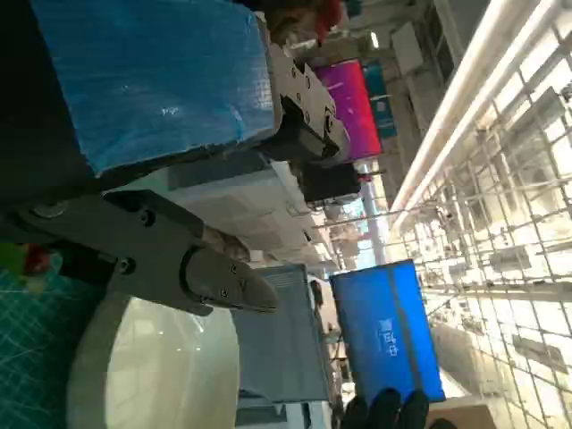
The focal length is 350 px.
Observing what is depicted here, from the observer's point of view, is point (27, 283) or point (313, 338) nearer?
point (27, 283)

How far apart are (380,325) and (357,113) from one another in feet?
3.90

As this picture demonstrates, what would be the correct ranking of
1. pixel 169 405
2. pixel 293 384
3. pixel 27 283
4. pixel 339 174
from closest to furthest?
pixel 27 283 < pixel 169 405 < pixel 293 384 < pixel 339 174

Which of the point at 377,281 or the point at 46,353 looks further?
the point at 377,281

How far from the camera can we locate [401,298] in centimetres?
144.9

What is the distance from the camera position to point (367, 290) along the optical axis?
1.51 m

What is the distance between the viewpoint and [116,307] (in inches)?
10.66

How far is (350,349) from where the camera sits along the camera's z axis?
1489mm

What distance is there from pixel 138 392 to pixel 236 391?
13.7 cm

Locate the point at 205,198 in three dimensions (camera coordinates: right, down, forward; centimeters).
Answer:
(-45.8, -10.3, 201.9)

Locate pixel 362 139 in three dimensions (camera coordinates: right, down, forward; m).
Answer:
(0.450, -0.446, 2.031)

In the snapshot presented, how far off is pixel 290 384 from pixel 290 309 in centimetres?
24.0

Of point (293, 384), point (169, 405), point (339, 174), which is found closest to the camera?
point (169, 405)

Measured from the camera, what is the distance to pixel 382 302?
1.47 meters

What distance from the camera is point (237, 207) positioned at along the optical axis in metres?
2.25

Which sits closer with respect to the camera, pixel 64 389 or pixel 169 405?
pixel 64 389

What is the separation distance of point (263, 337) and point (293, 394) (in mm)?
206

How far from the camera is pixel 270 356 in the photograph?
118.7 cm

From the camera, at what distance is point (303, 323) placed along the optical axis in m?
1.17

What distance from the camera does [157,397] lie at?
0.36 metres

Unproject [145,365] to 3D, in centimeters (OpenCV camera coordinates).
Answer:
(-13.9, 14.8, 34.8)

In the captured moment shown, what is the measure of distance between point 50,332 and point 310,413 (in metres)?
1.21

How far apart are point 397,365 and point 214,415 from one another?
120.0cm
